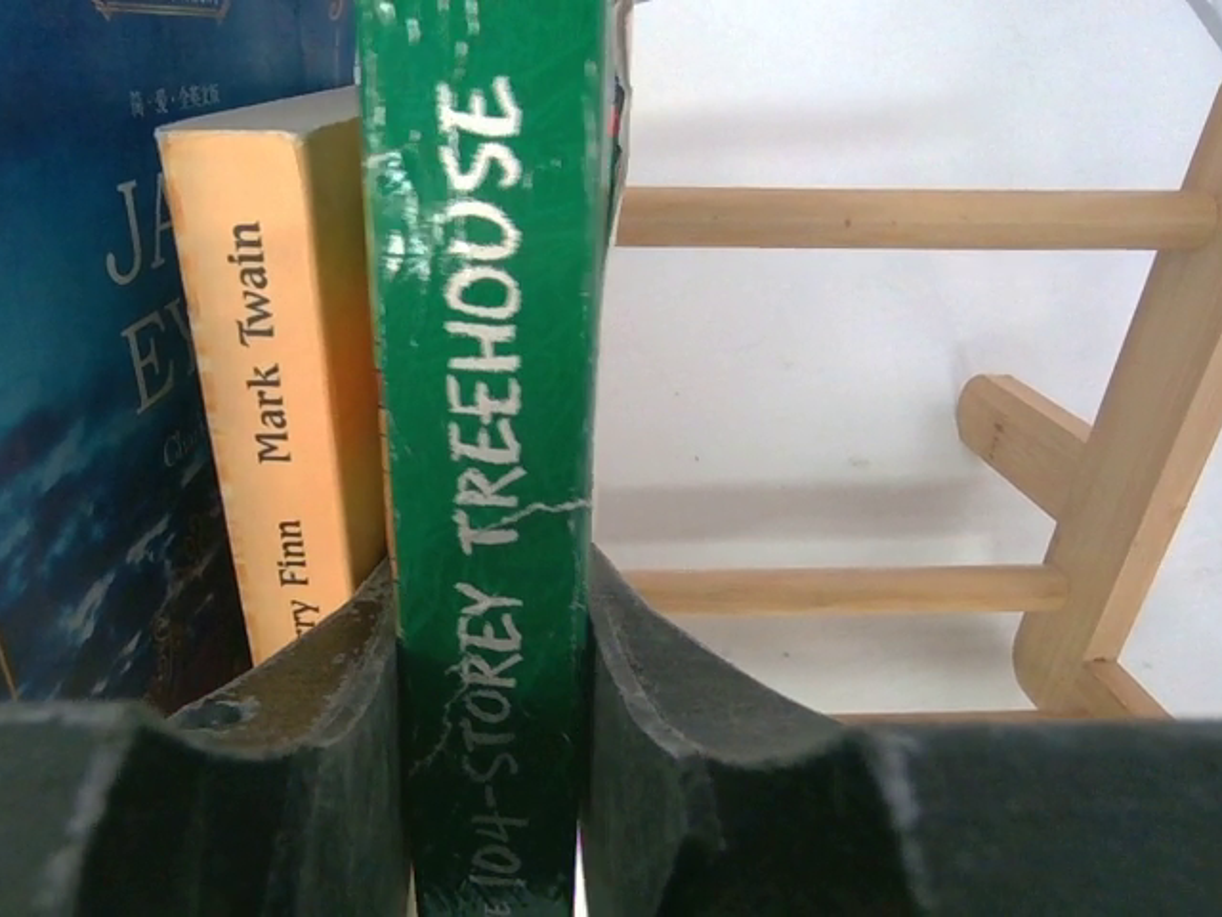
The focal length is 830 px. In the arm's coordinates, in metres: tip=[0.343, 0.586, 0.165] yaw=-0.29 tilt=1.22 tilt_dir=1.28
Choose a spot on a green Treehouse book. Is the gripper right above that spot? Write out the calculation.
Green Treehouse book: pixel (484, 383)
Spot straight below the gripper: (498, 552)
Error right in the picture ≈ -0.002 m
Error up in the picture ≈ 0.002 m
Picture right, in the arm's axes = (cos(yaw), sin(yaw)) = (cos(-0.29), sin(-0.29)) = (0.958, -0.286)
Picture up, in the arm's axes = (-sin(yaw), cos(yaw)) = (0.286, 0.958)
Move = error right * picture right + error up * picture up = -0.002 * (0.958, -0.286) + 0.002 * (0.286, 0.958) = (-0.001, 0.002) m
Goal = tip + move = (0.343, 0.586) + (-0.001, 0.002) = (0.342, 0.588) m
Distance to move = sqrt((-0.001)^2 + 0.002^2) = 0.002 m
Lined up (within 0.02 m)? 0.002 < 0.02, so yes
